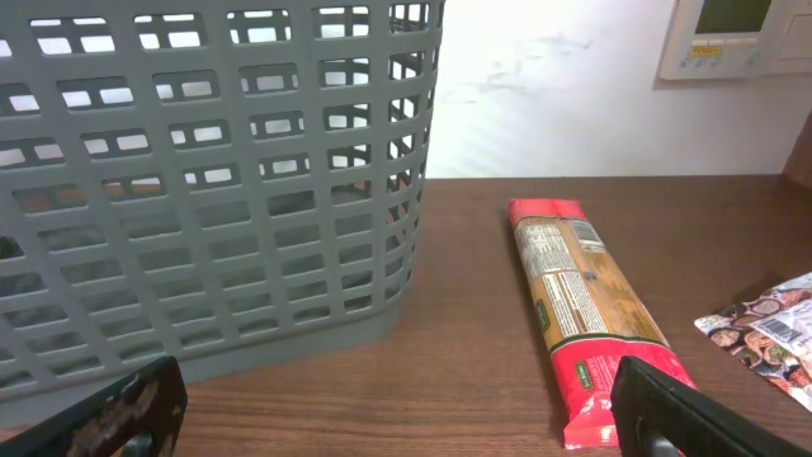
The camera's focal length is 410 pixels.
Within the frame, could more equal-width items be lined up side by side to the left of the packet at pixel (x=590, y=312) than to its right? Yes.
Which edge should a side-to-side scan start from, left or right, if the packet at pixel (x=590, y=312) is meant to come ahead of the pouch at pixel (x=768, y=334)? Left.
To move the pouch at pixel (x=768, y=334) farther from the middle of the picture, which way would it have to go, right or left? Right.
